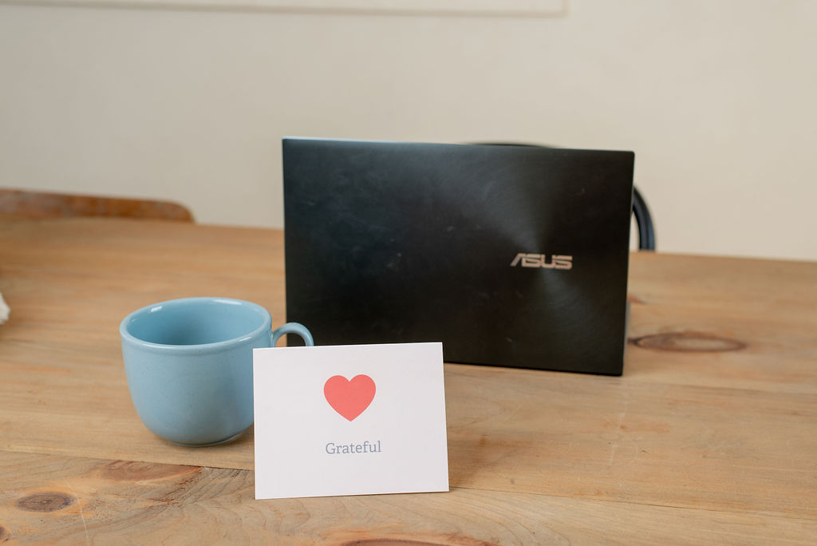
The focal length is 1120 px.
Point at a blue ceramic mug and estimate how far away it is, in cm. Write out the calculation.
Pixel: (196, 366)
Opposite edges: (139, 417), (263, 307)
Apparent span = sqrt((263 - 139)^2 + (417 - 307)^2) = 166 px
Real span: about 12.7 cm
Depth = focal length * real span / apparent span = 1120 * 12.7 / 166 = 85.7 cm
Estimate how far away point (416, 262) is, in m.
1.014
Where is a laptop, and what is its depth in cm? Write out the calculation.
Pixel: (462, 248)
Opposite edges: (285, 224), (625, 273)
Apparent span = sqrt((625 - 285)^2 + (273 - 224)^2) = 344 px
Real span: about 31.1 cm
Depth = focal length * real span / apparent span = 1120 * 31.1 / 344 = 101.3 cm
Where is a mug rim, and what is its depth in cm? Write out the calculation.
Pixel: (195, 346)
Opposite edges: (120, 332), (271, 320)
Apparent span = sqrt((271 - 120)^2 + (332 - 320)^2) = 151 px
Real span: about 11.5 cm
Depth = focal length * real span / apparent span = 1120 * 11.5 / 151 = 85.3 cm
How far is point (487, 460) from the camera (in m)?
0.876
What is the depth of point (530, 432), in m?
0.924
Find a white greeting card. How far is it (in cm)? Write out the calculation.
Pixel: (349, 420)
Opposite edges: (255, 423), (444, 417)
Apparent span = sqrt((444 - 255)^2 + (423 - 417)^2) = 189 px
Real span: about 14.2 cm
Depth = focal length * real span / apparent span = 1120 * 14.2 / 189 = 84.1 cm
